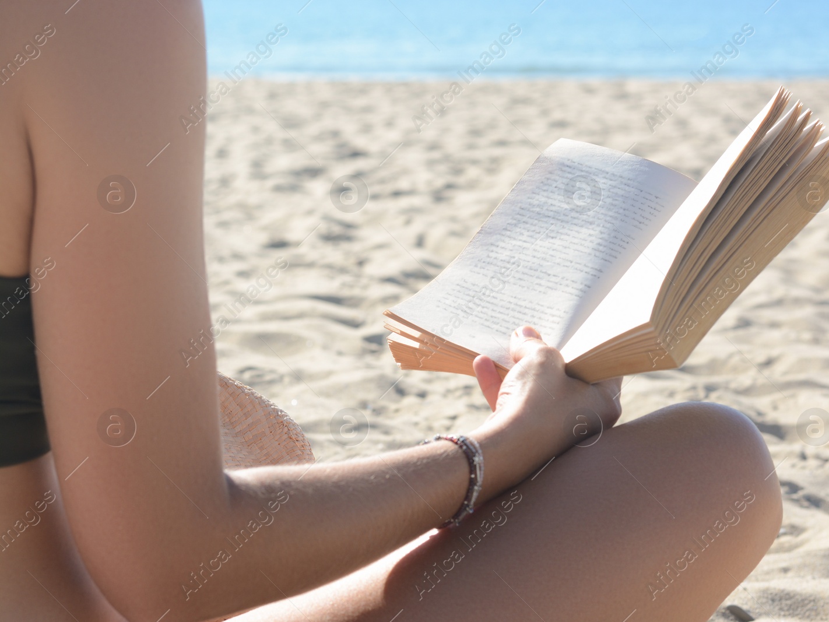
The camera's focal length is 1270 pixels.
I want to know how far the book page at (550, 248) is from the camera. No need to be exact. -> About 62cm.
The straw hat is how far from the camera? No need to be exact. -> About 66cm.
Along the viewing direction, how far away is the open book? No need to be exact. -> About 61cm.
